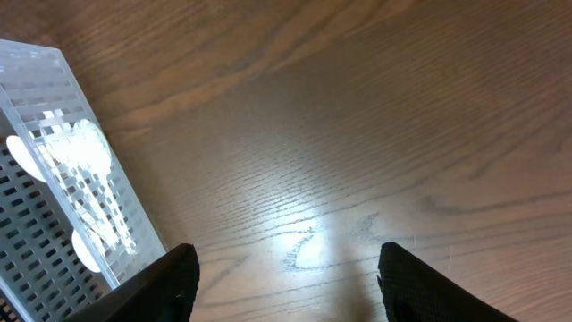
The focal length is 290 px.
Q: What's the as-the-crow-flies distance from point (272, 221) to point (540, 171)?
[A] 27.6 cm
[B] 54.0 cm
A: A
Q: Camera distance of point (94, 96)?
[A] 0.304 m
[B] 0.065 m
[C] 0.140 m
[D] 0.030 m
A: A
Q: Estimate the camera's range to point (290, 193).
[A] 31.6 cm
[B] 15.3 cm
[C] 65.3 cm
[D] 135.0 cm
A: A
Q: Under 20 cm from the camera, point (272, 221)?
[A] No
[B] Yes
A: A
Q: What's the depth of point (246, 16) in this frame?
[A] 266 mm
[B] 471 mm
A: A
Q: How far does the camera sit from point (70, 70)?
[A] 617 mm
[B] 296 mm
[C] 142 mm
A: B
